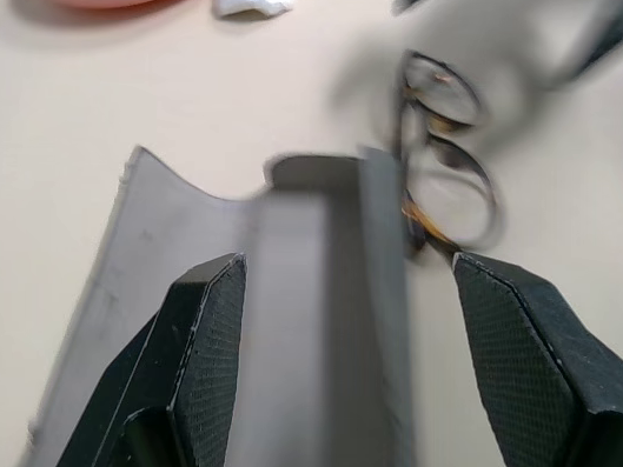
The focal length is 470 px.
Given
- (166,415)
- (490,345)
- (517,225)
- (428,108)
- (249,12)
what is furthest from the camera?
(249,12)

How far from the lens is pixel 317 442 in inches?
6.38

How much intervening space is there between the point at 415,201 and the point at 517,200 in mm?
45

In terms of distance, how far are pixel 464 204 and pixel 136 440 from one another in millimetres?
183

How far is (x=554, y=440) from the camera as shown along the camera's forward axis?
0.210ft

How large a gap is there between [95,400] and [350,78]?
243mm

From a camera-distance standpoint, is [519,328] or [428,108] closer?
[519,328]

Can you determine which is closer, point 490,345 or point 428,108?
point 490,345

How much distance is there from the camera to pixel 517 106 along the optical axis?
241 mm

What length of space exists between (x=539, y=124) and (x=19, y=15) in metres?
0.40

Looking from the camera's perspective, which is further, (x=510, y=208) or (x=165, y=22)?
(x=165, y=22)

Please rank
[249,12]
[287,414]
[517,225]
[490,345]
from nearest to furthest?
1. [490,345]
2. [287,414]
3. [517,225]
4. [249,12]

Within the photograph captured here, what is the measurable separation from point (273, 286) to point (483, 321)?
0.12m

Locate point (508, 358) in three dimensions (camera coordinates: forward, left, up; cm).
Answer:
(7.7, -3.2, -2.1)

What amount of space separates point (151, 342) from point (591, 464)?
0.06 metres

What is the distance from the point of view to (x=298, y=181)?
0.733ft

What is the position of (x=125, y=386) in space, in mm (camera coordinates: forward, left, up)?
(63, 25, -21)

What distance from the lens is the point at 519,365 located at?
0.07 metres

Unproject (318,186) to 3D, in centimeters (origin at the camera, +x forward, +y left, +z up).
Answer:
(22.4, -0.3, 2.3)

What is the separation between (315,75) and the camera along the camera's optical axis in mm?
278

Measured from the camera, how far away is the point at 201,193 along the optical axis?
0.23 m

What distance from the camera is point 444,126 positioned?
0.787 feet

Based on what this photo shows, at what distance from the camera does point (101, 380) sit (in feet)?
0.21
